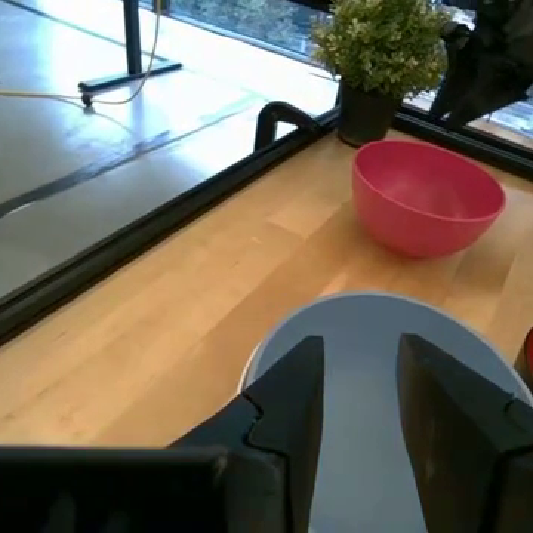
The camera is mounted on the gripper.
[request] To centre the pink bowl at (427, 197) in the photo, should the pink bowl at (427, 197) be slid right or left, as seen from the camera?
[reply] Left
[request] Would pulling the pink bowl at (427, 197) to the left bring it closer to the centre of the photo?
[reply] Yes
